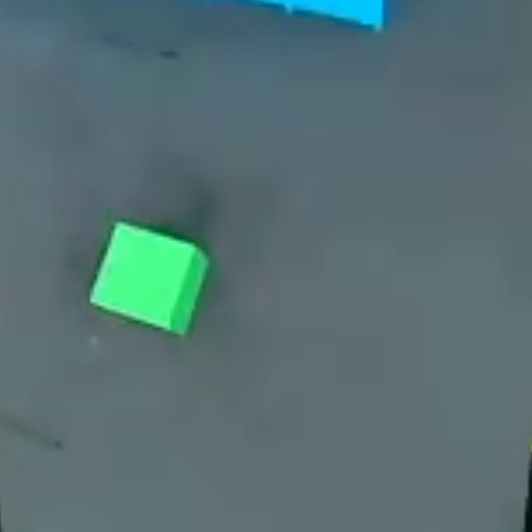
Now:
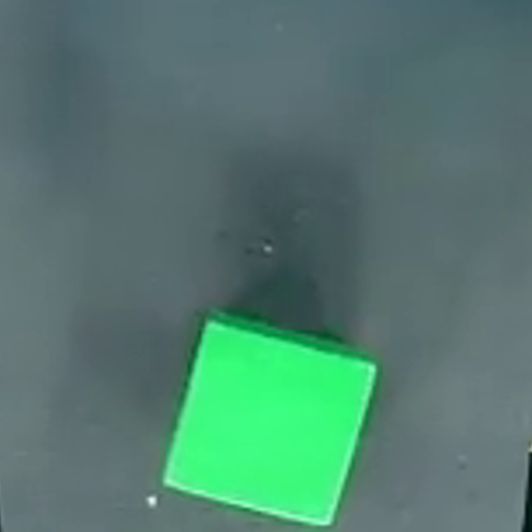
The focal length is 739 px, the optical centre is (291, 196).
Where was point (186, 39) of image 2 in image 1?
[133, 100]
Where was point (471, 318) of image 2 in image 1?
[270, 243]
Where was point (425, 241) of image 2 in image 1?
[248, 202]
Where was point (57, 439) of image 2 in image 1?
[50, 305]
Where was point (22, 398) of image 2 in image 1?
[34, 282]
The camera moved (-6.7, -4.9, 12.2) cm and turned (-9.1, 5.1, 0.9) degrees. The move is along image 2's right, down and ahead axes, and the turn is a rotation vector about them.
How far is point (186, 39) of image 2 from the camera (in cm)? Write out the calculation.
Match in image 1: (133, 100)
Lens distortion: small
Without the rotation = (133, 100) rotated by (9.1, -5.1, -0.9) degrees = (53, -24)
Shift in x = 53 - 186 = -133 px
Pixels from centre = 53 - 291 = -238 px
Depth = (focal length · move right - pixels from centre · move ahead) / shift = (739 · (-6.7) - (-238) · 12.2) / (-133) = (-4951.3 - (-2903.6)) / (-133) = -2047.7 / (-133) = 15.4 cm
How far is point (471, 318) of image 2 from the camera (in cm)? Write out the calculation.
Match in image 1: (270, 243)
Lens distortion: small
Without the rotation = (270, 243) rotated by (9.1, -5.1, -0.9) degrees = (203, 126)
Shift in x = 203 - 471 = -268 px
Pixels from centre = 203 - 291 = -88 px
Depth = (focal length · move right - pixels from centre · move ahead) / shift = (739 · (-6.7) - (-88) · 12.2) / (-268) = (-4951.3 - (-1073.6)) / (-268) = -3877.7 / (-268) = 14.5 cm
